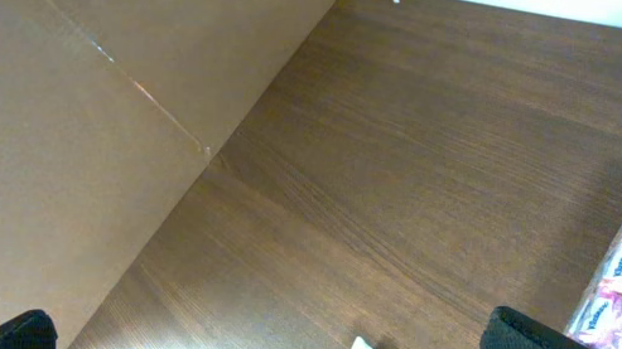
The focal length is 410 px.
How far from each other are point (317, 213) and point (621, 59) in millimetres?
422

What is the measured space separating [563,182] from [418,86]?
23.0cm

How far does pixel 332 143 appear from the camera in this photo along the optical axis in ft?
2.026

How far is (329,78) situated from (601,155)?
1.253 feet

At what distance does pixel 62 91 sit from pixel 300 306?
0.390 metres

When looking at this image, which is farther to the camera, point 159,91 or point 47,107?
point 159,91

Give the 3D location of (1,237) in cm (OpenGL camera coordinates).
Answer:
(-38.0, -7.7, -47.4)

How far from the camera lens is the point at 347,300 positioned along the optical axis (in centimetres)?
50.0

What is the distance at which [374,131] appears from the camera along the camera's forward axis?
60.2 centimetres

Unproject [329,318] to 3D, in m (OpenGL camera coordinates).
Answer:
(0.023, -0.176, -0.497)

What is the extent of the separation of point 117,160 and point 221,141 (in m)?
0.180

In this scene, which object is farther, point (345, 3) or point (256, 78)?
point (345, 3)

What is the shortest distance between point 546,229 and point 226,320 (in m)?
0.405

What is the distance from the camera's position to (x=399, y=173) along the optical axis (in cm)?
55.8

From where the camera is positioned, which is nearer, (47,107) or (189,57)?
(47,107)

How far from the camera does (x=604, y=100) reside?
0.510 m

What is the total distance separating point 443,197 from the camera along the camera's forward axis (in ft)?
1.711

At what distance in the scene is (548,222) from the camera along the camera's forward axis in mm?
468

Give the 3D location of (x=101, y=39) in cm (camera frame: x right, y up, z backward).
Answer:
(-25.0, 16.1, -47.6)

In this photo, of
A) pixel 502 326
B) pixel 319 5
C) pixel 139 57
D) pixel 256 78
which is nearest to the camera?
pixel 502 326

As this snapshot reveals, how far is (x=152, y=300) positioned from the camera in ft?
1.953

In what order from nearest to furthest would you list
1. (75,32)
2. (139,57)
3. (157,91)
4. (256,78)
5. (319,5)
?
1. (75,32)
2. (139,57)
3. (157,91)
4. (256,78)
5. (319,5)

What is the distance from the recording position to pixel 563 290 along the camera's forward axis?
0.432 metres
